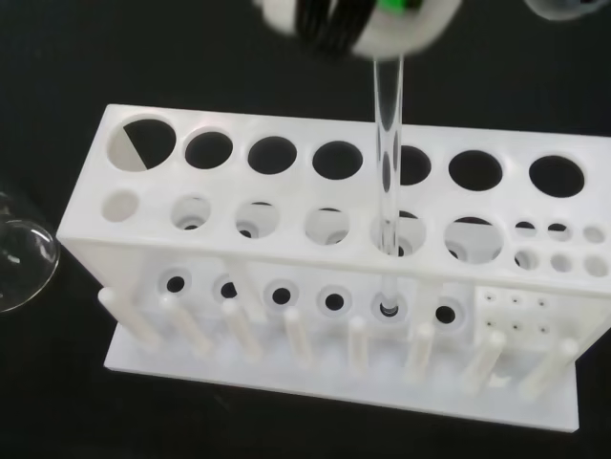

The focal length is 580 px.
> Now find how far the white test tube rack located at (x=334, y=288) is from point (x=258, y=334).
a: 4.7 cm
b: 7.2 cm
a
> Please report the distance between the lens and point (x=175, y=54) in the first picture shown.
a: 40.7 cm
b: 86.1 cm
a
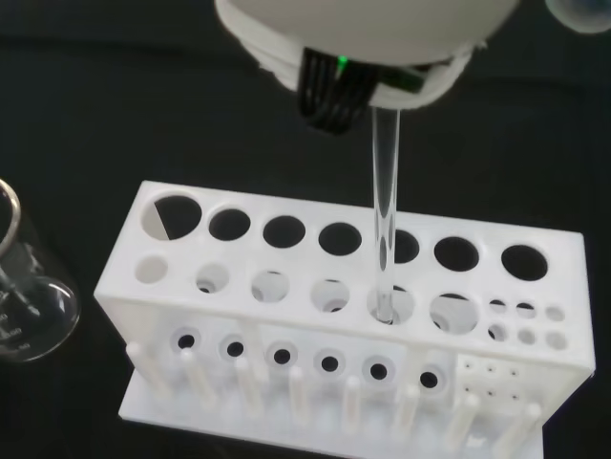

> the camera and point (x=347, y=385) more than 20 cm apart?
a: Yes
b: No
a
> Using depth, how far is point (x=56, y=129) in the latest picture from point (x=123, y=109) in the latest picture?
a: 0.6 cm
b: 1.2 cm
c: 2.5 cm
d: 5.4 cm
d
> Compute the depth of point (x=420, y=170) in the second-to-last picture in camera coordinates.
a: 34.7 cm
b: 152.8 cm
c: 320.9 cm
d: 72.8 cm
a
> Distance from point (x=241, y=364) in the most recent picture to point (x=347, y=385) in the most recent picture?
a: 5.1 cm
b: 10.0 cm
a
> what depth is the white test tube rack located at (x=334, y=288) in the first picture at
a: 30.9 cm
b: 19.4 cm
a
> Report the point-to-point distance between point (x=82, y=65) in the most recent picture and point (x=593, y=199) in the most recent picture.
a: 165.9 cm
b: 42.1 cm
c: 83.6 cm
b
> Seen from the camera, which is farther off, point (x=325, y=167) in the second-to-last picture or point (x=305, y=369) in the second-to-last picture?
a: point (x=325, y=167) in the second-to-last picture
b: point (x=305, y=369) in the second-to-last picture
a
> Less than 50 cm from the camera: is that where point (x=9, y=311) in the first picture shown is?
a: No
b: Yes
b
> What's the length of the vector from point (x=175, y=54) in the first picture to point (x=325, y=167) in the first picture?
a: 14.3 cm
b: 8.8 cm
a
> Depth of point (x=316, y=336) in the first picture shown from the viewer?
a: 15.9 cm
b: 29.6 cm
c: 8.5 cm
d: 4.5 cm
b
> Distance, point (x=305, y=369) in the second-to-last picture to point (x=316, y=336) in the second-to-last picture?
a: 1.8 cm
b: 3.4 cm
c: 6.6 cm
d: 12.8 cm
a
